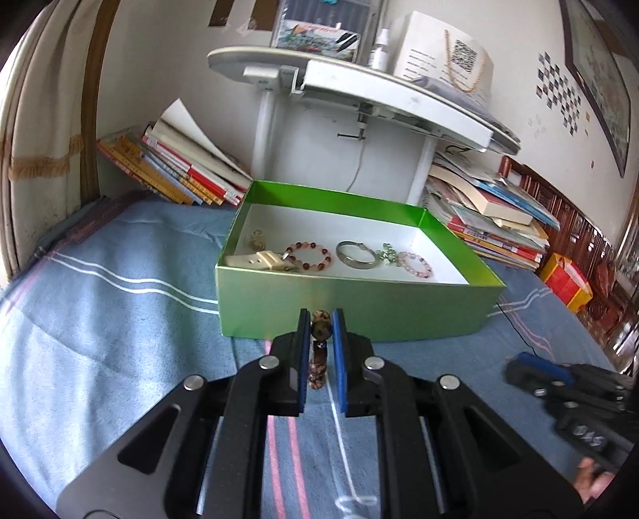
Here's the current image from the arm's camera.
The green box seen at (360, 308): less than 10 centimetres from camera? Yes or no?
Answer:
No
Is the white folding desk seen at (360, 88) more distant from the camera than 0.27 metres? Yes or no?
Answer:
No
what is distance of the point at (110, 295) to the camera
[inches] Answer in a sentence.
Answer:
The point at (110, 295) has a depth from the camera of 7.0 inches.
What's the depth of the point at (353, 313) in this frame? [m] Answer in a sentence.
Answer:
From where the picture was taken, the point at (353, 313) is about 0.186 metres away.
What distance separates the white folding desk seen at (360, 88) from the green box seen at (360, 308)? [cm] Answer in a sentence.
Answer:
The direct distance between the white folding desk seen at (360, 88) and the green box seen at (360, 308) works out to 21.0 centimetres.
